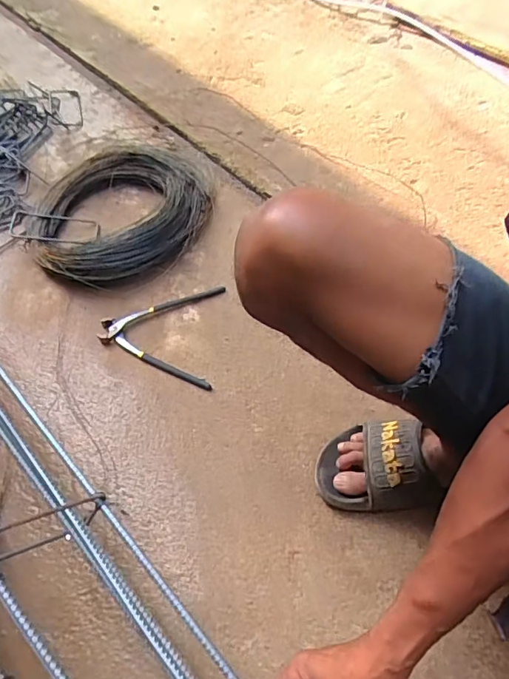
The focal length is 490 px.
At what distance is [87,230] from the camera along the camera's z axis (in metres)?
0.948

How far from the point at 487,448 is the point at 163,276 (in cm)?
60.8

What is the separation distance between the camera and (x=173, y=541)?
2.003 ft

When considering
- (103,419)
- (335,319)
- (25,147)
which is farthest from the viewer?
(25,147)

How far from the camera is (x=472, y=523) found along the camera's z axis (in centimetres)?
37.9

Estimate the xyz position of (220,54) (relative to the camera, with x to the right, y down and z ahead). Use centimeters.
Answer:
(-8.9, -75.3, 129.0)

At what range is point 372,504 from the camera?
23.67 inches

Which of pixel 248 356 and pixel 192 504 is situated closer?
pixel 192 504

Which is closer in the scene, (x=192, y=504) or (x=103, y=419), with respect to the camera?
(x=192, y=504)

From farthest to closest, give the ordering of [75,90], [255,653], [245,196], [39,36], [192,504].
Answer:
1. [39,36]
2. [75,90]
3. [245,196]
4. [192,504]
5. [255,653]

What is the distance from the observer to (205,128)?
1063mm

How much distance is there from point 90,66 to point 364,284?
1.334 metres

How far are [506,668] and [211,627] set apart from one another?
1.035ft

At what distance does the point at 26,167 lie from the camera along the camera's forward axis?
1.061 metres

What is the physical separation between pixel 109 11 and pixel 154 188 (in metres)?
0.926

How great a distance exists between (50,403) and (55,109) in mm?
825

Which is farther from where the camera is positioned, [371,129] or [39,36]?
[39,36]

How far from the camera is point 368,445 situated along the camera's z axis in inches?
24.32

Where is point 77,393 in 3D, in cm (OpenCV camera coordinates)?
(-26.9, 8.1, 74.2)

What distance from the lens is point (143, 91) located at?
1223mm

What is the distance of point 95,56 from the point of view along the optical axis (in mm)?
1366

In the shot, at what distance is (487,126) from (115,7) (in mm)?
1195

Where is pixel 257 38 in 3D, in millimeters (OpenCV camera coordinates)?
(9, -805, 1304)
